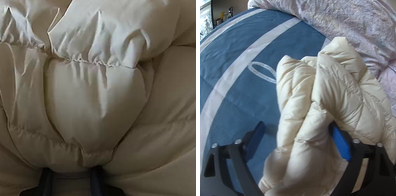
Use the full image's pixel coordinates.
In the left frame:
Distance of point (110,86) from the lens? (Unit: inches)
3.2 inches
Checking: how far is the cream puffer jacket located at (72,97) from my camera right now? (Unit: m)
0.084 metres
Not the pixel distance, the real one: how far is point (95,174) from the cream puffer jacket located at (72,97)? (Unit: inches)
1.7 inches
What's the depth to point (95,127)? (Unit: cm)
8.4 centimetres
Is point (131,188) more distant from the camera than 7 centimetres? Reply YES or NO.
YES
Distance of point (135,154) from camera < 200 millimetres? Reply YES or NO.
YES
